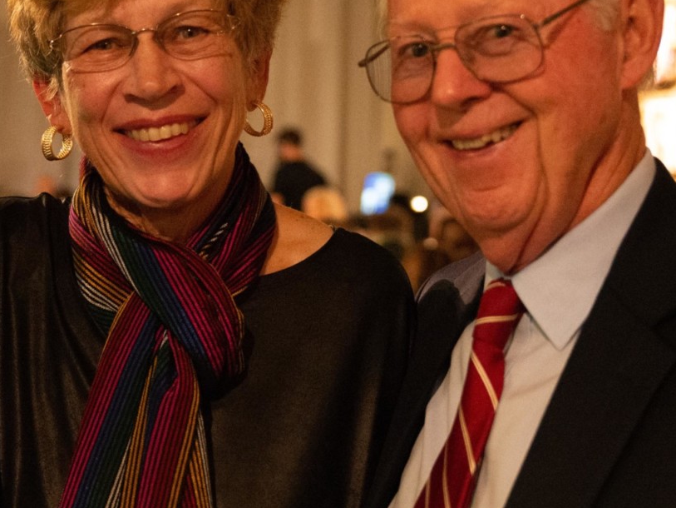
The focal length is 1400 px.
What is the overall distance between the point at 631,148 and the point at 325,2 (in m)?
12.0

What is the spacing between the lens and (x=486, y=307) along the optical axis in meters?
1.63

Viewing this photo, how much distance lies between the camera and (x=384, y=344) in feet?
6.27

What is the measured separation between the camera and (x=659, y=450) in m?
1.37

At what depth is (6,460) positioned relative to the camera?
183cm

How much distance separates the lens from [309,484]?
72.0 inches

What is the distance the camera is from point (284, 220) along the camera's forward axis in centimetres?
201

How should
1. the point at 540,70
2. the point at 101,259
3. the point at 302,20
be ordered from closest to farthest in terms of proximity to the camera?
the point at 540,70 → the point at 101,259 → the point at 302,20

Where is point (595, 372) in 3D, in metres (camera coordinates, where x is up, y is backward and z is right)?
(-0.12, -1.43, 0.26)

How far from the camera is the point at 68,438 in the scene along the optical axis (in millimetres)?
1826

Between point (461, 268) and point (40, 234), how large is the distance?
591 mm

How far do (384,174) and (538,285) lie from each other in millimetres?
10658

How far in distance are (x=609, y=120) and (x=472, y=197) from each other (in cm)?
17

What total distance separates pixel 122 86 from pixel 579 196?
612mm

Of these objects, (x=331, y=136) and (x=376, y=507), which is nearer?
(x=376, y=507)

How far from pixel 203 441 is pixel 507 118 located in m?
0.59

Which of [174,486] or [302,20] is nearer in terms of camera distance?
[174,486]

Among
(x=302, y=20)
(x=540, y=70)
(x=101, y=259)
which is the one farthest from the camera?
(x=302, y=20)

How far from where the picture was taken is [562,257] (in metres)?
1.55

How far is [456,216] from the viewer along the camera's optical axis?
159 cm

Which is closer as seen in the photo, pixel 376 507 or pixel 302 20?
pixel 376 507

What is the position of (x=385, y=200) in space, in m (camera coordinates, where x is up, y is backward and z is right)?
(0.41, -10.58, 0.35)

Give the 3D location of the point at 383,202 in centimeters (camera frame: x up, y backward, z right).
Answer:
(39, -1057, 34)
